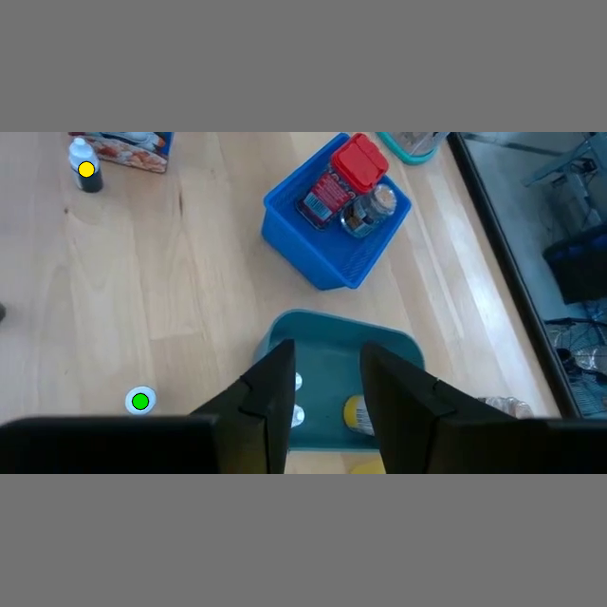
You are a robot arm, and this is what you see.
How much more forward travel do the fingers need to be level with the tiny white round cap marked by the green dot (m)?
0.061 meters
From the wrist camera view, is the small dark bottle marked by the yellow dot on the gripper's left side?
yes
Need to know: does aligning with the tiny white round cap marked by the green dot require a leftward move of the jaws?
yes
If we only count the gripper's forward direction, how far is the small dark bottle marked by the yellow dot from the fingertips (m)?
0.155 meters
